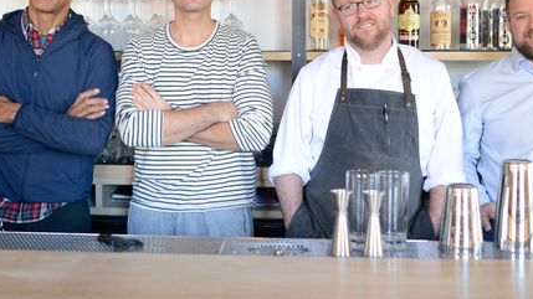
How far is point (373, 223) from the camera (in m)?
1.20
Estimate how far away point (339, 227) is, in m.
1.21
